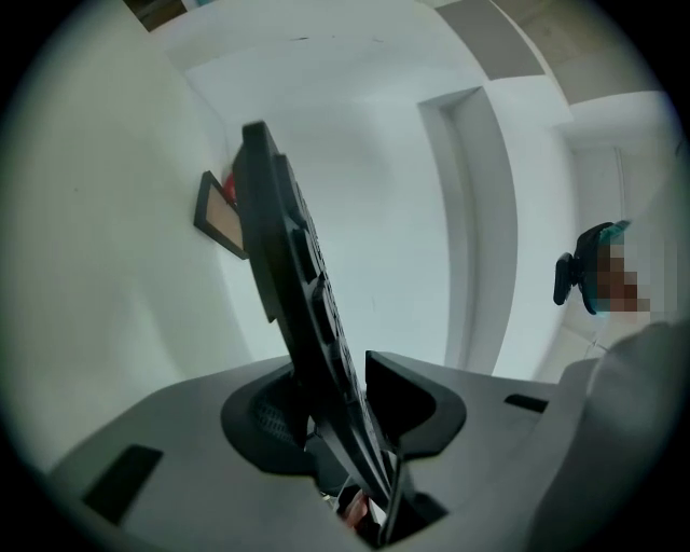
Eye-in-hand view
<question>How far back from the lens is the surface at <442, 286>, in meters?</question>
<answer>Around 0.521 m.</answer>
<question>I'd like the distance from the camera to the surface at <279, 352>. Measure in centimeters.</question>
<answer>Around 41.9 cm.</answer>
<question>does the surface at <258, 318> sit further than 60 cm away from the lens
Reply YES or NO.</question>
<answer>NO.</answer>
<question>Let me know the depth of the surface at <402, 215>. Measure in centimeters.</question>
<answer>Around 44.2 cm.</answer>
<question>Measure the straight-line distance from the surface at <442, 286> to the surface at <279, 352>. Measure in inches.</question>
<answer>Around 22.3 in.</answer>
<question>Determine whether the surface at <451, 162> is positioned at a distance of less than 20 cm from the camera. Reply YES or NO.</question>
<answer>NO.</answer>
